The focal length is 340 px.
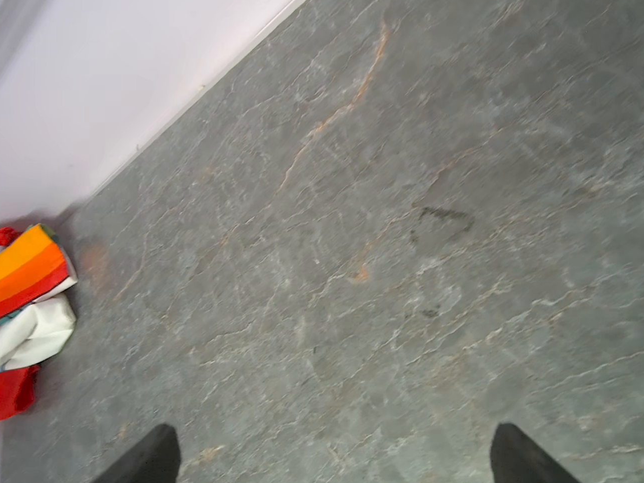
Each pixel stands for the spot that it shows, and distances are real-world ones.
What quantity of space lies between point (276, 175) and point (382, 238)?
0.144m

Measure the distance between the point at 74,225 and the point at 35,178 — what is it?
3.48 inches

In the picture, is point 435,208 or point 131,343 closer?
point 435,208

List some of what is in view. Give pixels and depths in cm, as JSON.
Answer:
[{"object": "jacket", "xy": [5, 305], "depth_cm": 55.4}]

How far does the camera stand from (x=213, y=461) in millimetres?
339

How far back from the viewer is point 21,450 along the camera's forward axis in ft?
1.925

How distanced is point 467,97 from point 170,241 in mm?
379

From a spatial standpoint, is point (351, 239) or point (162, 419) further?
point (162, 419)

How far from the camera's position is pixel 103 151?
0.563m

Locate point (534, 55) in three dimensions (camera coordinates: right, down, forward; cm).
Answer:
(15.4, -12.5, 24.0)

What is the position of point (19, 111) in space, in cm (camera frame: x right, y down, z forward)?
(-40.8, -16.4, 47.6)

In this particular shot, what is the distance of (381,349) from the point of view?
0.860 feet

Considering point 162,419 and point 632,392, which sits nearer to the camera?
point 632,392

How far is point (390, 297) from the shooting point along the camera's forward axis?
0.874 feet

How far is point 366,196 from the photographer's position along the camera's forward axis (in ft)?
0.971

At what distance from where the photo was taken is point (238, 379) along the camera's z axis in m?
0.340

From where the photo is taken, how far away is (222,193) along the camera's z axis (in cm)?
40.7

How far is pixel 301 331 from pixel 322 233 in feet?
0.287
